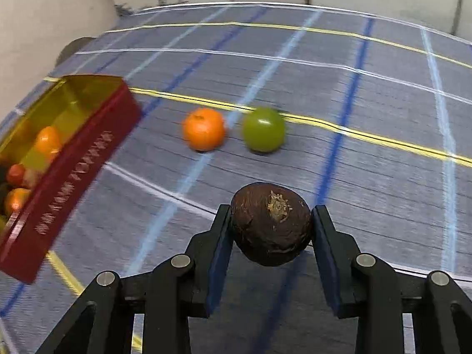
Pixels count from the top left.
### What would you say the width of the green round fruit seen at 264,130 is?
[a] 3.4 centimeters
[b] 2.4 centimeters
[a]

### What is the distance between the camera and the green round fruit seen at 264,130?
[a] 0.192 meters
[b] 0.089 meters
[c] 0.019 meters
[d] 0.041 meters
[a]

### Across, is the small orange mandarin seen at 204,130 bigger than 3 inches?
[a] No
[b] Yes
[a]

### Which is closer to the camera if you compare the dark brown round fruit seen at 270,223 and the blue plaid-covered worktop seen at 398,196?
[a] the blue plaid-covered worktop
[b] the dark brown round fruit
[b]

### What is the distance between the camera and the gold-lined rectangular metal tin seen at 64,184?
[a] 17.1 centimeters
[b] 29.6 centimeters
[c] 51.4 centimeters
[a]

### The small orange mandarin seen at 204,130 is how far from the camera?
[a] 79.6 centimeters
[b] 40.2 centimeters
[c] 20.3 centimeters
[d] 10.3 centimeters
[c]

